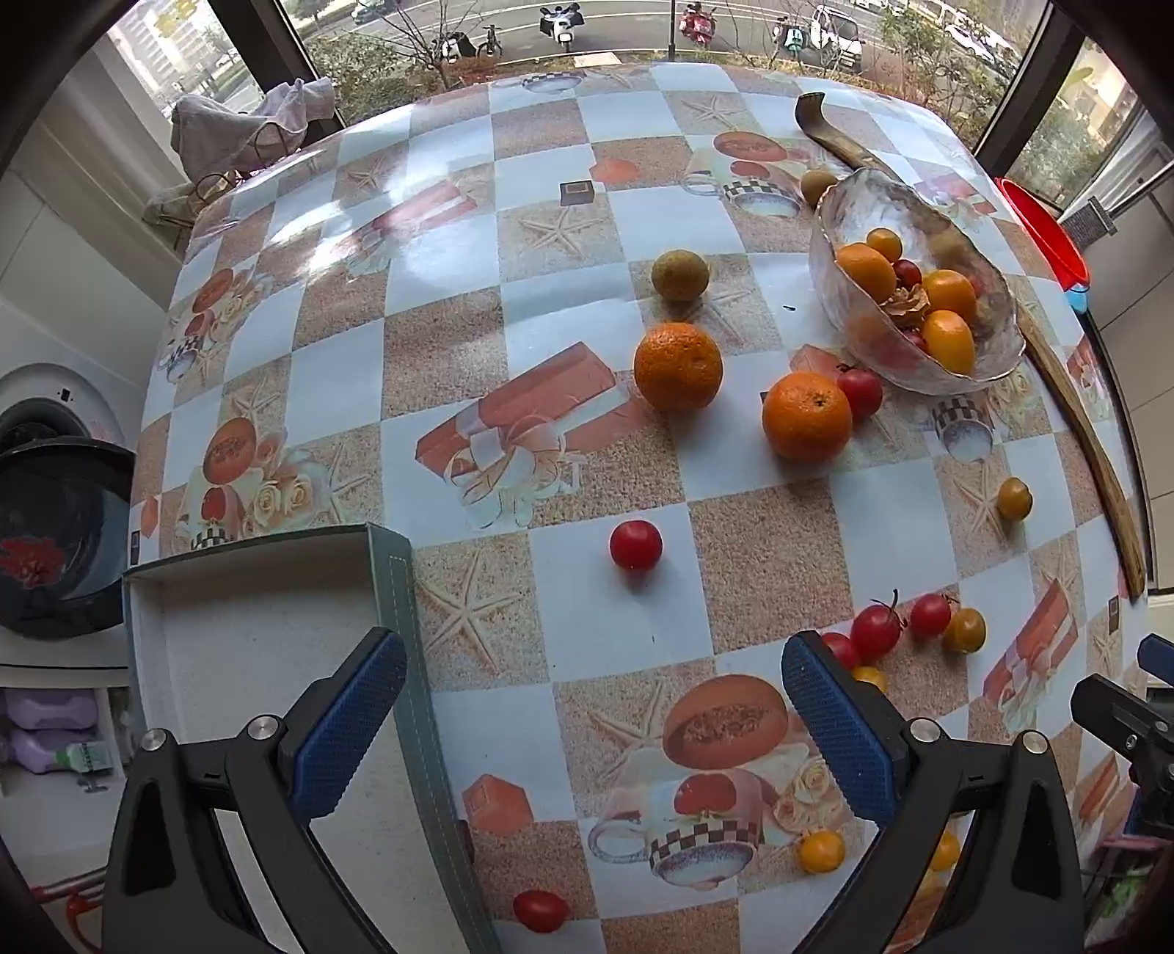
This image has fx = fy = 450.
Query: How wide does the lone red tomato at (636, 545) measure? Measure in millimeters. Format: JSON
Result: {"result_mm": 20}
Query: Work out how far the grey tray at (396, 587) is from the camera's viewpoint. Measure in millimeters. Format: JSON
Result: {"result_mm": 164}
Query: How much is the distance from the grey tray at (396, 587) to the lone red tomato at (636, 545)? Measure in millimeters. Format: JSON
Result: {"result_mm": 95}
